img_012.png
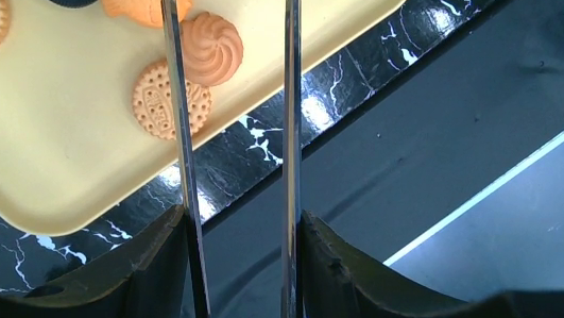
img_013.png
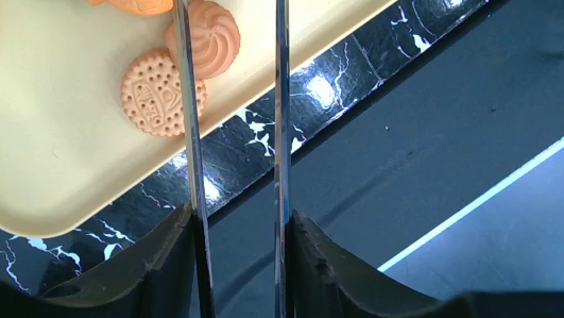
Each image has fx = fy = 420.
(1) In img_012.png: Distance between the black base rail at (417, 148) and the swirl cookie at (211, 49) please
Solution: around 0.173 m
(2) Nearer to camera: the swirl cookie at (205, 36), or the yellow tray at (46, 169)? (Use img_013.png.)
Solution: the swirl cookie
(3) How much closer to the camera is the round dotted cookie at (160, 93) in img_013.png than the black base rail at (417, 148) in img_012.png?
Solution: 0.076 m
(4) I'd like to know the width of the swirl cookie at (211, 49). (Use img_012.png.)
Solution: around 0.035 m
